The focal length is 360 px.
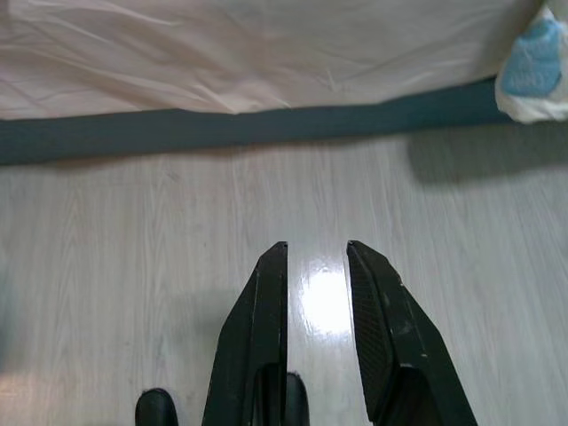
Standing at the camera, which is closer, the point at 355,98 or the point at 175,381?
the point at 355,98

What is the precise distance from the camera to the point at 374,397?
7.7cm

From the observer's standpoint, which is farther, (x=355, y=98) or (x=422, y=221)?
(x=422, y=221)

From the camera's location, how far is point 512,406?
633 mm

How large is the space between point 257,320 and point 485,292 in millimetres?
730

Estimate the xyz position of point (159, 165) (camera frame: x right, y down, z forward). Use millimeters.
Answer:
(-263, -91, 754)

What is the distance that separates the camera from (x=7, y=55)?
0.433 meters

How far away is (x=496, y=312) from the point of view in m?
0.667

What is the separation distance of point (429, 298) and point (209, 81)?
546mm

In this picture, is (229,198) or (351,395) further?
(229,198)

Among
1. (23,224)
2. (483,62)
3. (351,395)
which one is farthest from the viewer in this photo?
(23,224)

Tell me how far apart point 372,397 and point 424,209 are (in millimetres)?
697

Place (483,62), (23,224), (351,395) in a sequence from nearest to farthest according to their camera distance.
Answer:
(483,62), (351,395), (23,224)

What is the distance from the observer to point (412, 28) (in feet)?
1.456

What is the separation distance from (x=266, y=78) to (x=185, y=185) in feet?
1.063

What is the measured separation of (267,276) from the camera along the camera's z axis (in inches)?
3.44

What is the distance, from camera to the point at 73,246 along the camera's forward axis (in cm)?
71.4

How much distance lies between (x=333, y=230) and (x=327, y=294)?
12.4 centimetres

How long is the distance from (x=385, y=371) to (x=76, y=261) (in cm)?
77.2

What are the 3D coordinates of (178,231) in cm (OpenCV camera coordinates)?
(-21.1, 4.5, 71.8)

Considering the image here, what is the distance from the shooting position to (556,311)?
2.182 ft

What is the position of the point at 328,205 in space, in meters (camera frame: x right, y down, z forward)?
(0.090, -0.007, 0.726)

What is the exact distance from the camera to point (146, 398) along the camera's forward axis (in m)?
0.633
